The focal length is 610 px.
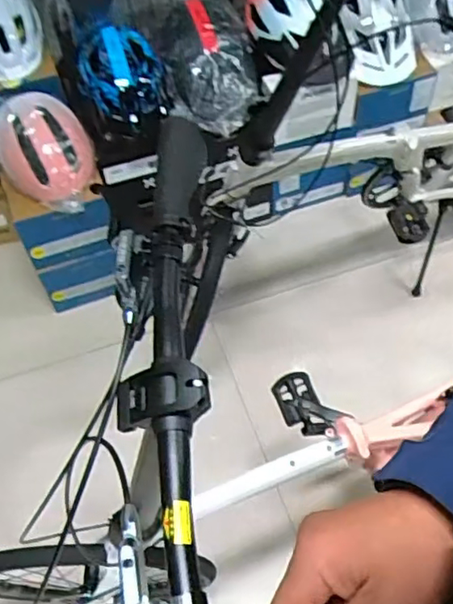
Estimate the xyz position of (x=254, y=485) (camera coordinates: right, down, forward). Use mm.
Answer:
(42, 269, 876)

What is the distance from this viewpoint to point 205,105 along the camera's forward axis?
1.529 metres

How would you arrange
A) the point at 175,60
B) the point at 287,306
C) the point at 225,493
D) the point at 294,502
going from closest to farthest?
the point at 225,493, the point at 294,502, the point at 175,60, the point at 287,306

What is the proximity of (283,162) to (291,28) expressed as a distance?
1.543 feet

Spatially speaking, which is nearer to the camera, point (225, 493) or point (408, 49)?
point (225, 493)

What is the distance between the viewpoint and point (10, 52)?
57.60 inches

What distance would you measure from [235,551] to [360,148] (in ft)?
2.878

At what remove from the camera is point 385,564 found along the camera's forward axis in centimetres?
32.2

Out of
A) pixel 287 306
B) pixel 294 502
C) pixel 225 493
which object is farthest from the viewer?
pixel 287 306

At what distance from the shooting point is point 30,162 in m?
1.421

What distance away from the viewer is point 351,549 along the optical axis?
32.5 centimetres

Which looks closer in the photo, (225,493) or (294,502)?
(225,493)

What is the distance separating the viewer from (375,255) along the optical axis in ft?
5.728

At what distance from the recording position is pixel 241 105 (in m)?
1.520

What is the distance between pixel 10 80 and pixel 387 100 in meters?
0.945

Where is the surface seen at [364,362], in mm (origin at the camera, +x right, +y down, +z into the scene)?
(339, 149, 1494)

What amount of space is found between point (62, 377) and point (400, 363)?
33.71 inches

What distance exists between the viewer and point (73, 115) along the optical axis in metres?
1.488

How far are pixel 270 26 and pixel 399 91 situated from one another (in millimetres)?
377

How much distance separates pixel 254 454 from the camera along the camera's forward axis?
1.451 m

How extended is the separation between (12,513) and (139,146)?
0.911 meters

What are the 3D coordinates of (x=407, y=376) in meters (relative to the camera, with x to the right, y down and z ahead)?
(0.429, 0.178, 1.441)
